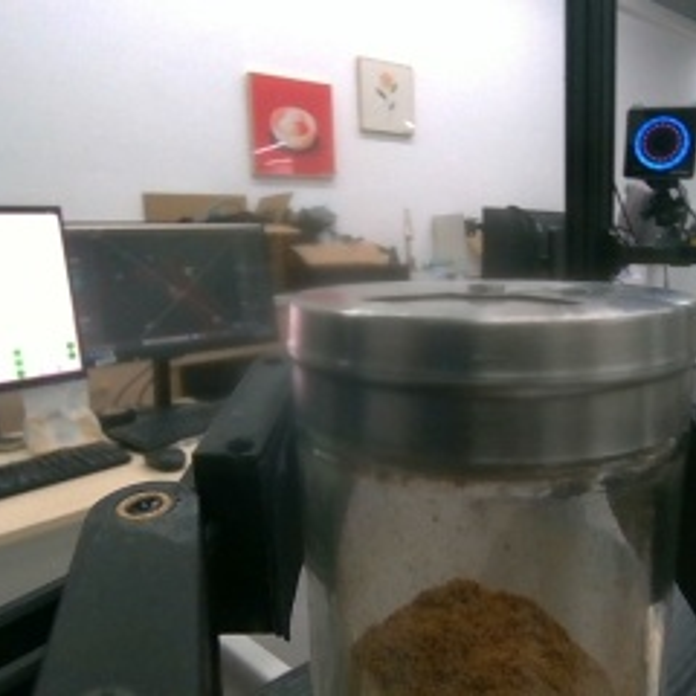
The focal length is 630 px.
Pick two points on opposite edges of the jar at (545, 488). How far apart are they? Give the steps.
Actual size ≈ 4.3 cm
Edges: (305, 488), (677, 488)
Apparent size = 677 − 305 = 372 px
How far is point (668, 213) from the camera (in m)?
1.202
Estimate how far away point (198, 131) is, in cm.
278.0
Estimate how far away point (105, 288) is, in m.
1.386
